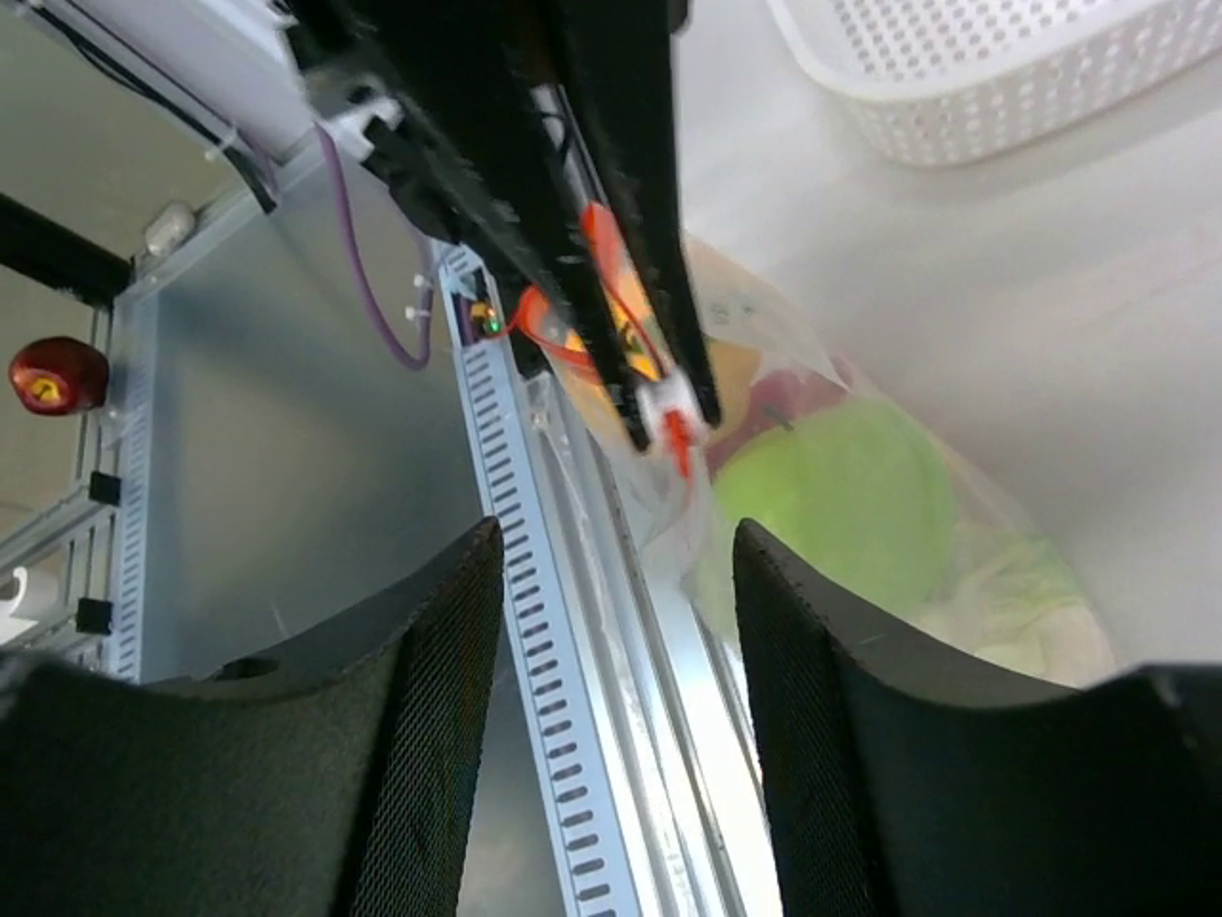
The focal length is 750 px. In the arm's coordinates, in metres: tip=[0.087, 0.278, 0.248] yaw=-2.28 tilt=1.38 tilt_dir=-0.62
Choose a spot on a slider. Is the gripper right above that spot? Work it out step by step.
Slider: at (669, 405)
Spot straight below the gripper: (852, 708)
Offset right in the image ≈ 0.017 m (as if seen from straight overhead; perspective puts the point's pixel left of the landing spot)
Offset up in the image ≈ 0.024 m
Image right, in the arm's axes = (cos(yaw), sin(yaw)) = (cos(-2.28), sin(-2.28)) = (-0.651, -0.759)
Image up, in the arm's axes = (-sin(yaw), cos(yaw)) = (0.759, -0.651)
Move = offset right × image right + offset up × image up = 0.017 × (-0.651, -0.759) + 0.024 × (0.759, -0.651) = (0.007, -0.029) m
Target = tip + move = (0.087, 0.278) + (0.007, -0.029) = (0.094, 0.249) m
Length of the move = √(0.007² + (-0.029)²) = 0.030 m
Lined up (within 0.02 m)? 0.030 ≥ 0.02, so no
